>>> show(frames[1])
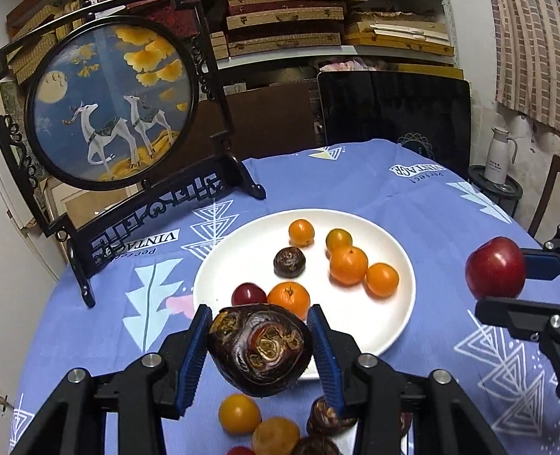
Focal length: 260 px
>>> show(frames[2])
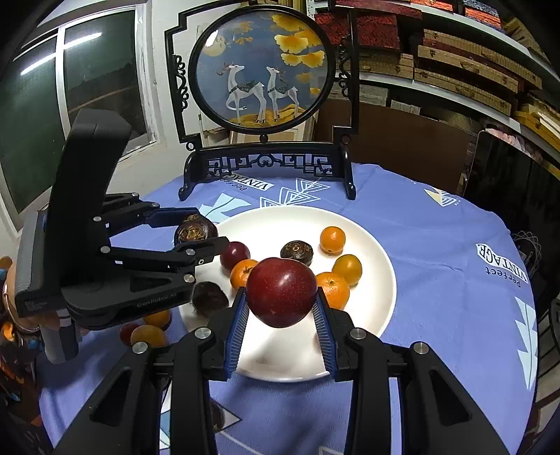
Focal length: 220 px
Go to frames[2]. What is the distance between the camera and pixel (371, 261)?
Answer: Around 0.260 m.
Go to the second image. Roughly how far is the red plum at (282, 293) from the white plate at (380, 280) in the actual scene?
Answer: 0.180 m or so.
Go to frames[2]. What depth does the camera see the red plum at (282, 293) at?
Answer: Somewhere near 0.098 m.
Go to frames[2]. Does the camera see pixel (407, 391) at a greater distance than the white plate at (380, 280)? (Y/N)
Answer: N
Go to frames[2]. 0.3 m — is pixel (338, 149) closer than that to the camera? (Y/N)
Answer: N
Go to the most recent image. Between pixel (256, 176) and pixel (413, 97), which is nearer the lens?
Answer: Going with pixel (256, 176).
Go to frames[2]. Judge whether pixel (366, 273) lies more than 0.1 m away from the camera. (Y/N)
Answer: Y
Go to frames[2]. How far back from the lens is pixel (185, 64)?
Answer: The camera is 0.326 m from pixel (185, 64).
